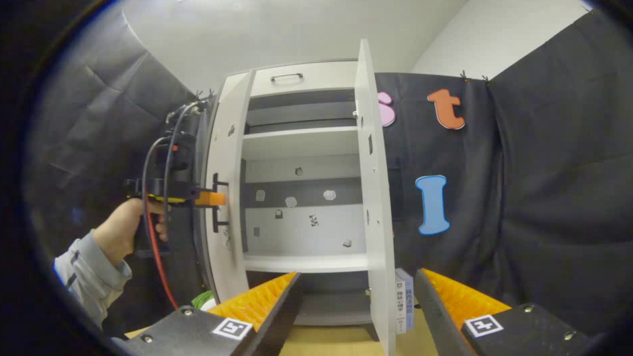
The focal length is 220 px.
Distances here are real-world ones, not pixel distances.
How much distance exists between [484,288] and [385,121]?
3.973 ft

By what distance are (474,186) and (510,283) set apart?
66.4 cm

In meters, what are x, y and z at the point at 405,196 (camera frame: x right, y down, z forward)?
(0.411, 0.097, 0.933)

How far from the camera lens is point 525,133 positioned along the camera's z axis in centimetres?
67.5

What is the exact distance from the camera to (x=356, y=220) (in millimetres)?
896

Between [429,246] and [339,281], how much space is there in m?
0.466

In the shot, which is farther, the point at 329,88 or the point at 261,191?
the point at 261,191

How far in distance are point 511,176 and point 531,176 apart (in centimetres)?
13.0

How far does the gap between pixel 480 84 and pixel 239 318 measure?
5.144ft

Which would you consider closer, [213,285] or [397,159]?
[213,285]

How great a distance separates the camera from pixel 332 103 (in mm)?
793

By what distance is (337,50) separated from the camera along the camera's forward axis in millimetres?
1896

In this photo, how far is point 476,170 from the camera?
879 mm

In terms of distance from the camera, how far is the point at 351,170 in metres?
0.938

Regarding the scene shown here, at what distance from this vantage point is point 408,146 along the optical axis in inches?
38.67

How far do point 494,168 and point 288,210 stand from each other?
1077 millimetres

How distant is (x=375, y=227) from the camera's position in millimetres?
403

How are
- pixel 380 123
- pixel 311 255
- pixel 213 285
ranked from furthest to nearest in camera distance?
pixel 311 255, pixel 213 285, pixel 380 123

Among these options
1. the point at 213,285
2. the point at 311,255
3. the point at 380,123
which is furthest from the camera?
the point at 311,255

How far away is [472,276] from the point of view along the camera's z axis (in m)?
0.805

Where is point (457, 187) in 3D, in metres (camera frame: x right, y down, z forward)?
(0.700, 0.052, 0.906)

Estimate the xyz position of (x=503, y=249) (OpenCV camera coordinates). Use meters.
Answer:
(0.965, 0.435, 0.755)

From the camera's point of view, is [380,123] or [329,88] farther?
[329,88]
